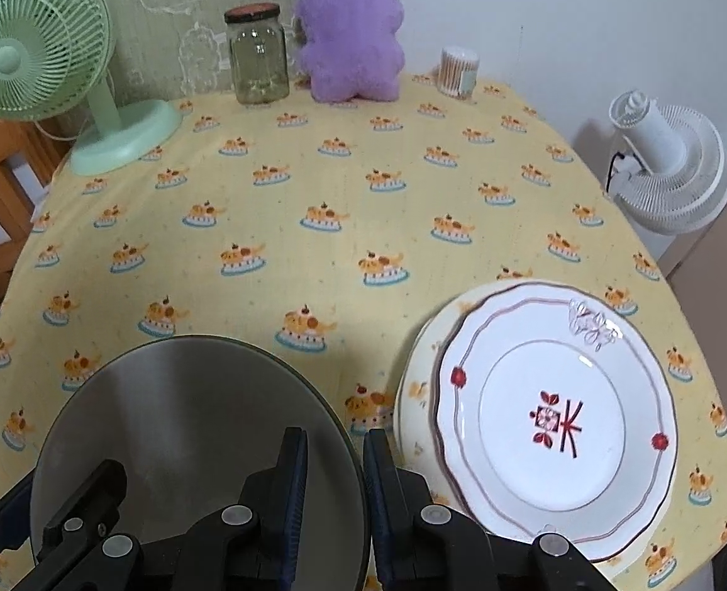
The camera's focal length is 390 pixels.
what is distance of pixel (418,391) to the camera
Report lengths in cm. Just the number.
20.7
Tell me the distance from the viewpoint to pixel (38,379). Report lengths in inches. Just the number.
9.2
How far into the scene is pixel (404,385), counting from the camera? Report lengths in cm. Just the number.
21.1
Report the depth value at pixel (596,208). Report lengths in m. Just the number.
0.389
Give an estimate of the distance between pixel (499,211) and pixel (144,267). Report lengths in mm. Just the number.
336
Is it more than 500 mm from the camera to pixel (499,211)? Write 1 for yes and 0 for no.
0
